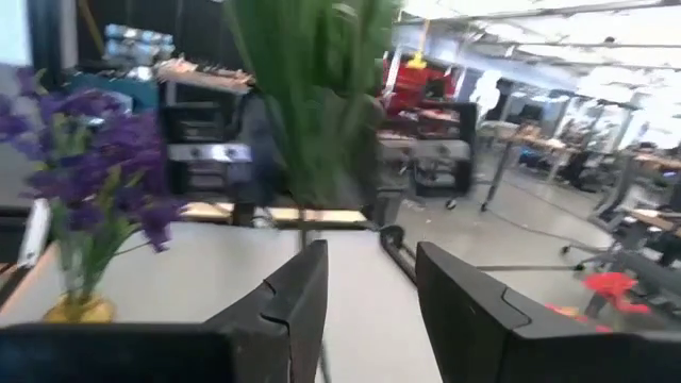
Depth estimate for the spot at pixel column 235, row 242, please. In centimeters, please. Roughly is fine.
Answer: 80 centimeters from the camera.
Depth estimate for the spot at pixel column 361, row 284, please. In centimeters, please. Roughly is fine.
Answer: 75 centimeters from the camera.
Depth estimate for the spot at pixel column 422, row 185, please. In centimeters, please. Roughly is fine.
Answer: 21 centimeters from the camera.
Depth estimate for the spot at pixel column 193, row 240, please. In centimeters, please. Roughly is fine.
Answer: 76 centimeters from the camera.
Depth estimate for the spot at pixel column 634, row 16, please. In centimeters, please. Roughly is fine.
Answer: 434 centimeters from the camera.
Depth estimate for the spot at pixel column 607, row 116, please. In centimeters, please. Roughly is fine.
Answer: 472 centimeters from the camera.
